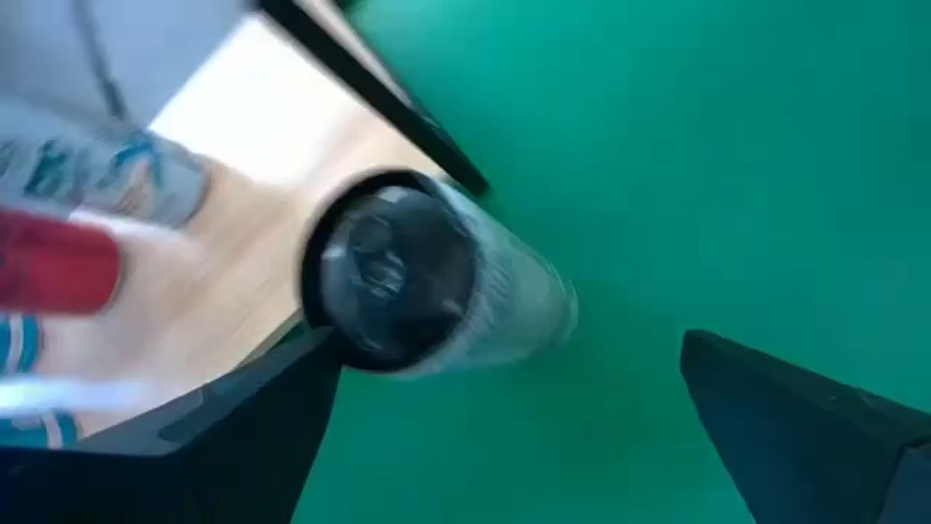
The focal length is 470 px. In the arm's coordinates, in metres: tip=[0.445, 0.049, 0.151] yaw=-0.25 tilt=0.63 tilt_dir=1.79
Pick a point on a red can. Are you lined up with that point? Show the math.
Red can: at (60, 255)
Spot straight below the gripper: (580, 358)
Error right in the picture ~ -0.308 m
Error up in the picture ~ 0.064 m
Picture right, in the arm's axes = (cos(yaw), sin(yaw)) = (cos(-0.25), sin(-0.25)) = (0.969, -0.247)
Picture up, in the arm's axes = (-sin(yaw), cos(yaw)) = (0.247, 0.969)
Move = error right * picture right + error up * picture up = -0.308 * (0.969, -0.247) + 0.064 * (0.247, 0.969) = (-0.283, 0.138) m
Goal = tip + move = (0.445, 0.049) + (-0.283, 0.138) = (0.162, 0.187) m
Length of the move = sqrt((-0.283)**2 + 0.138**2) = 0.315 m
Lined up (within 0.02 m)? 0.315 >= 0.02, so no
